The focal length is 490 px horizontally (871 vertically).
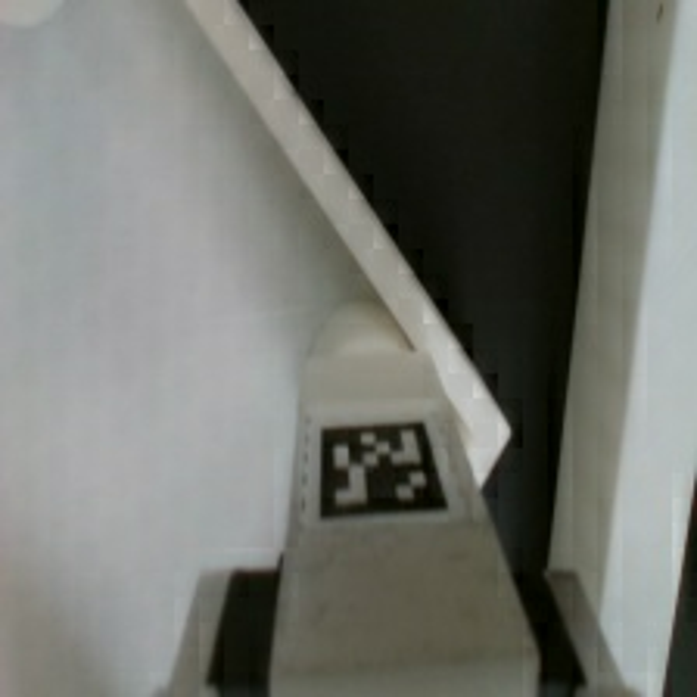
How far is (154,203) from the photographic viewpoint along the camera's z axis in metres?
0.134

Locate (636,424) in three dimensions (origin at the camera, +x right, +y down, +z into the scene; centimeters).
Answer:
(6.9, 1.1, 12.1)

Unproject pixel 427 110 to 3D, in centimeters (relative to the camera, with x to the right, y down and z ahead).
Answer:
(2.1, -3.6, 13.6)

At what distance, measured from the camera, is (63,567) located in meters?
0.150

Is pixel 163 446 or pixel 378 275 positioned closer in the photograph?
pixel 378 275

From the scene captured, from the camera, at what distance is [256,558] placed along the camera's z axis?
0.499ft

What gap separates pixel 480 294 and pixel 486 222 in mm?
12

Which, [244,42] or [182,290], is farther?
[182,290]

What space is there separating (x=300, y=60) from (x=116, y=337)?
68mm

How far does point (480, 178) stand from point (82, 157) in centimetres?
10.9

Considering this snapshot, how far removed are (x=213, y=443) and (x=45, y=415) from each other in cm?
4.8

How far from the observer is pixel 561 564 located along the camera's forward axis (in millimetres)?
150

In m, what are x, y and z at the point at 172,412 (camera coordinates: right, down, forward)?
(-0.053, 0.011, 0.144)

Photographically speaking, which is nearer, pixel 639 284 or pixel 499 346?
pixel 639 284

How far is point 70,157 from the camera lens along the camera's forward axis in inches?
5.19

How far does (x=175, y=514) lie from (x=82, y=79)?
2.87 inches

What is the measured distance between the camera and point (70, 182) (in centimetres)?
13.3

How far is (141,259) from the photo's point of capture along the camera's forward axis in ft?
0.448

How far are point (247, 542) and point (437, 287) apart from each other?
0.072 metres

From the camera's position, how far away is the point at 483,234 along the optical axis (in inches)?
5.59

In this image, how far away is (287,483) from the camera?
0.489ft
